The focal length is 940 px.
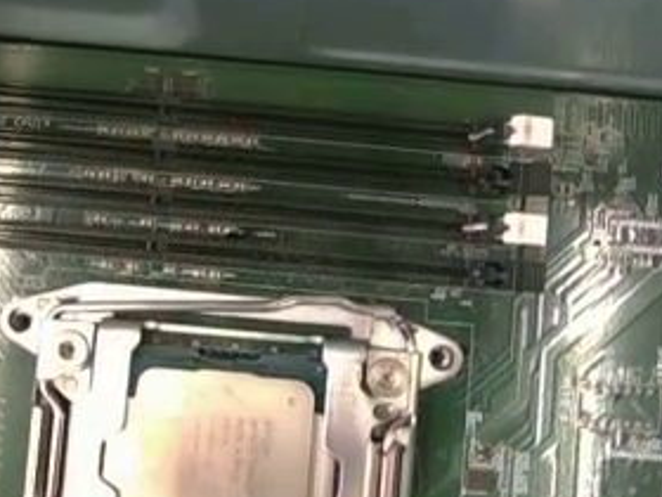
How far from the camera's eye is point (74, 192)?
20.5 cm

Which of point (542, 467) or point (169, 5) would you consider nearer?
point (169, 5)

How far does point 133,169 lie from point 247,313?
41 millimetres

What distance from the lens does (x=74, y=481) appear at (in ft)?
0.653

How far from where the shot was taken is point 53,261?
0.206 m

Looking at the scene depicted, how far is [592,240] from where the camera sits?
0.218 m

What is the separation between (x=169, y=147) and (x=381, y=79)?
5.0 cm

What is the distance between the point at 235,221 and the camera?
0.209 m

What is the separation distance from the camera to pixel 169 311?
0.205 metres

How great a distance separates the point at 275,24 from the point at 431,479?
0.105m

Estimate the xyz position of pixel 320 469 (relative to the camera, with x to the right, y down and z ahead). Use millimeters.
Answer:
(-3, 47, 203)

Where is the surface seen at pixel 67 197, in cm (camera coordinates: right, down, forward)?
(-5.9, -1.1, 20.5)

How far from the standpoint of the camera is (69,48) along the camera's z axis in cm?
20.8

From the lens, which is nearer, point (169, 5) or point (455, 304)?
point (169, 5)

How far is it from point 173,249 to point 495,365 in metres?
0.076

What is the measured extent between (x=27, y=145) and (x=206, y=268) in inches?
1.92

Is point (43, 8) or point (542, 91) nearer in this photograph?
point (43, 8)

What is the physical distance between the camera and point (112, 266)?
207mm

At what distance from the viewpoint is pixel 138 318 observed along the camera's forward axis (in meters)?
0.205

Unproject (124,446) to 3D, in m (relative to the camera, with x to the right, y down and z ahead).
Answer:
(-0.044, 0.042, 0.200)

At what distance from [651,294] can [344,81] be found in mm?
85
